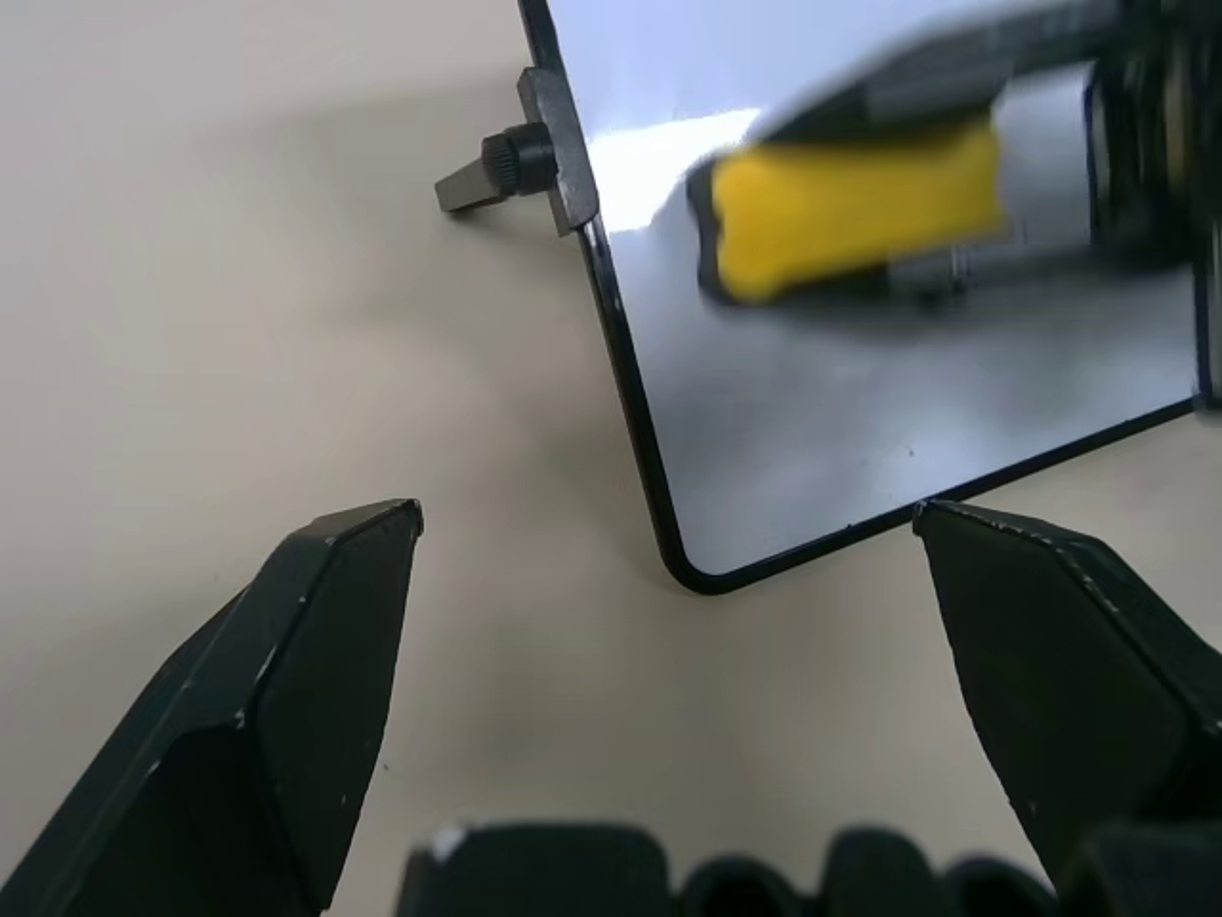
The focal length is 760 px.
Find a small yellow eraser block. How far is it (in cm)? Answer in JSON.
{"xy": [808, 211], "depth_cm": 17.7}
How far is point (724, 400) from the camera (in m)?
0.18
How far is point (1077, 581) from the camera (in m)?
0.07
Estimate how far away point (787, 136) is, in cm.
17.3
